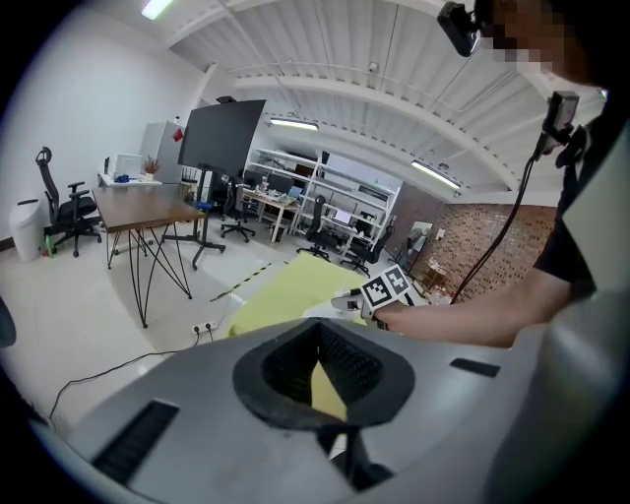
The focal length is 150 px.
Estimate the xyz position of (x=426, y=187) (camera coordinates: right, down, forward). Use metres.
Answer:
(2.851, -1.573, 3.146)

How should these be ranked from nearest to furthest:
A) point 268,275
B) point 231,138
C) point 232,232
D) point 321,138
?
point 231,138, point 268,275, point 232,232, point 321,138

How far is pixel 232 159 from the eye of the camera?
1.081 metres

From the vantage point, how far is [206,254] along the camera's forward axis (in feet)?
5.286

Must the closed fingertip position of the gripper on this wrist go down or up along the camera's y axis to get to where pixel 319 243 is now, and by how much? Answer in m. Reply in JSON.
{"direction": "up", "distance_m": 0.139}

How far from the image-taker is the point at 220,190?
272.6 cm

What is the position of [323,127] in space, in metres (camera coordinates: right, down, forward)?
(0.185, -2.976, 3.052)

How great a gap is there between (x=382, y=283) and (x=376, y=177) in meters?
5.671

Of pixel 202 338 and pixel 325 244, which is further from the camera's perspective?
pixel 325 244

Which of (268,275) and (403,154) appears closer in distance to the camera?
(268,275)

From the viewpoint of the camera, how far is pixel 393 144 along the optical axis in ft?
9.014

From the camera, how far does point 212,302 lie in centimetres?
107.4

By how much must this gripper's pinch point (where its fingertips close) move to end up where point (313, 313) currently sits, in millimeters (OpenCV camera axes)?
(-14, 115, 256)

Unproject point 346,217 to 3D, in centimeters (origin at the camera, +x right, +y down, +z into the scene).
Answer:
(66.1, -67.0, 307.7)

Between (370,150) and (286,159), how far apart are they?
89.77 inches

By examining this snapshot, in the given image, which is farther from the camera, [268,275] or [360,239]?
[360,239]

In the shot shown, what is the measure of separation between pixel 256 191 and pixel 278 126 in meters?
2.473

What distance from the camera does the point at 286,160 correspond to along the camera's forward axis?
413.6cm

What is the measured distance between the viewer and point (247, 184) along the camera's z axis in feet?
11.208

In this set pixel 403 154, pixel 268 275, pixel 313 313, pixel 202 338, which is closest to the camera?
pixel 313 313

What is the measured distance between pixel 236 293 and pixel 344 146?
157.14 inches

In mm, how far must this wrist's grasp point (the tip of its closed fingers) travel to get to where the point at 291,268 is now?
517

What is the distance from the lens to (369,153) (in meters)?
3.266

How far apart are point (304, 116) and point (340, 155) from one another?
4.468ft

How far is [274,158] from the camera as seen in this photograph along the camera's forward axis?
398.7cm

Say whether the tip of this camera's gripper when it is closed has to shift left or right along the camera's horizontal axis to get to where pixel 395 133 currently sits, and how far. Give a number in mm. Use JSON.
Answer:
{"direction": "right", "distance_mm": 1577}

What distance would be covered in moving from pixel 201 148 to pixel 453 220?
16.419 ft
